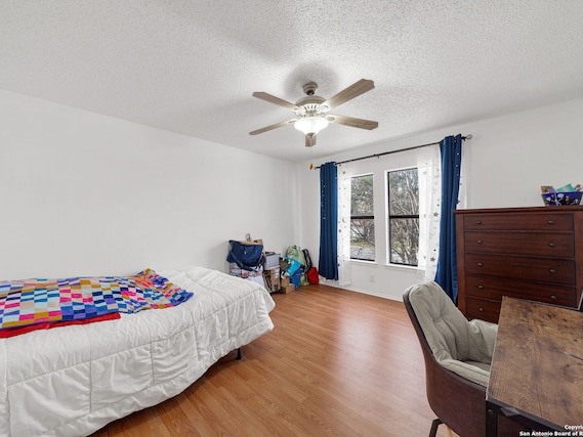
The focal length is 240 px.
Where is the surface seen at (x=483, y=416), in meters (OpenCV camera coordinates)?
(0.76, 0.79, 1.01)

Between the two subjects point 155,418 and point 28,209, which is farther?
point 28,209

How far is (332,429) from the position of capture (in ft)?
4.98

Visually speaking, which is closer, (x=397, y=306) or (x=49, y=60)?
(x=49, y=60)

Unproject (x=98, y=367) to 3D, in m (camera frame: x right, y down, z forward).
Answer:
(-1.13, 0.88, 1.37)

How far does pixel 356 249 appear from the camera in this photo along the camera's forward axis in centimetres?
447

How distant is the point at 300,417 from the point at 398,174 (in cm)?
347

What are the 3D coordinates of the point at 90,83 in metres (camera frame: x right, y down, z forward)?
(-1.67, -1.12, 1.94)

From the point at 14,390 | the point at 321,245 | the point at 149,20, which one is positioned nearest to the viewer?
the point at 14,390

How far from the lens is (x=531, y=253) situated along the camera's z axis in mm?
2339

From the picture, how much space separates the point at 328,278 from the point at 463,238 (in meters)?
2.38

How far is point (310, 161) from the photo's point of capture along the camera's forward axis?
4.88 m

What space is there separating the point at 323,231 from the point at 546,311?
3.25 metres

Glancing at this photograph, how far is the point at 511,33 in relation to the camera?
5.20 feet

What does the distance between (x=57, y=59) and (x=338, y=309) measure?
382 centimetres

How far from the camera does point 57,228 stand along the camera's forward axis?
87.8 inches

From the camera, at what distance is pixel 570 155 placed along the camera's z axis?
2.64 metres

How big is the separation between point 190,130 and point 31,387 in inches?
108

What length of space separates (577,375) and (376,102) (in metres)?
2.32

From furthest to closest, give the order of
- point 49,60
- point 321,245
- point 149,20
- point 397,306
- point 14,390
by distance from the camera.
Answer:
1. point 321,245
2. point 397,306
3. point 49,60
4. point 149,20
5. point 14,390

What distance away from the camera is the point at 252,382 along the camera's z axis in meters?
1.94

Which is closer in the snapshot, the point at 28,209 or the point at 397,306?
the point at 28,209

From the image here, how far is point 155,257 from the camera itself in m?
2.90
